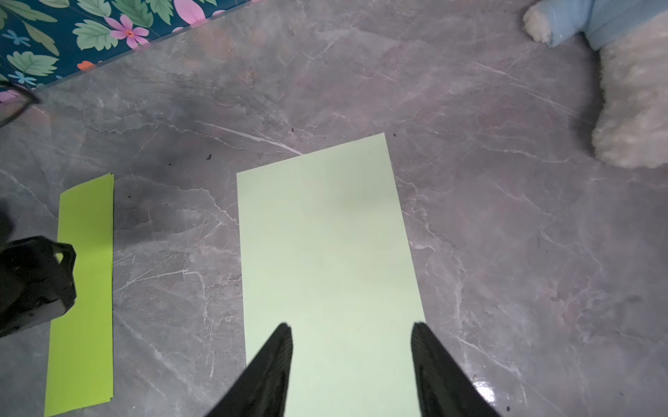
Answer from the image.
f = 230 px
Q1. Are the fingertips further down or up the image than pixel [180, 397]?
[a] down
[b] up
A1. b

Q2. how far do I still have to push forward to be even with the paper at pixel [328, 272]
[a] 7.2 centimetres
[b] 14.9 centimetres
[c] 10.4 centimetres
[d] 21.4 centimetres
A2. b

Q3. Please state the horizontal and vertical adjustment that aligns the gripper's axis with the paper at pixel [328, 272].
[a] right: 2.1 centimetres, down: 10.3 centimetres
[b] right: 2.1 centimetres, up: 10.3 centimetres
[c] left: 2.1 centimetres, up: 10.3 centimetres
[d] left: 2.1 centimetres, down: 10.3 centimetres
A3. d

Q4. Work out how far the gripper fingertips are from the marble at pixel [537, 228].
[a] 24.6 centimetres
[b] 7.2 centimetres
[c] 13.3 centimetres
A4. a

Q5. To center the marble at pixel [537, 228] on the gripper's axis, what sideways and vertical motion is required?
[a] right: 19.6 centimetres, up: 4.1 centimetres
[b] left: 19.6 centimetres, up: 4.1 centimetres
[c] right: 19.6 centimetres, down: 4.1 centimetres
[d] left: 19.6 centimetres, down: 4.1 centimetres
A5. c

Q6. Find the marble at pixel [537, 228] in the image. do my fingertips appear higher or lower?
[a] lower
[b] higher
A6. a

